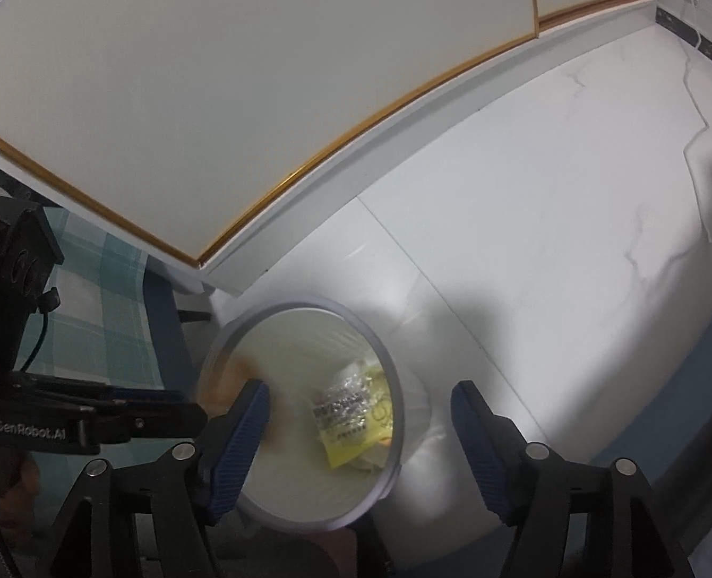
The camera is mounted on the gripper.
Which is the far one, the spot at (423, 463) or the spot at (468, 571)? The spot at (423, 463).
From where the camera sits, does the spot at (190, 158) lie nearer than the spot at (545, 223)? Yes.
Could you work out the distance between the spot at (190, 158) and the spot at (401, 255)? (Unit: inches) About 13.7 in.
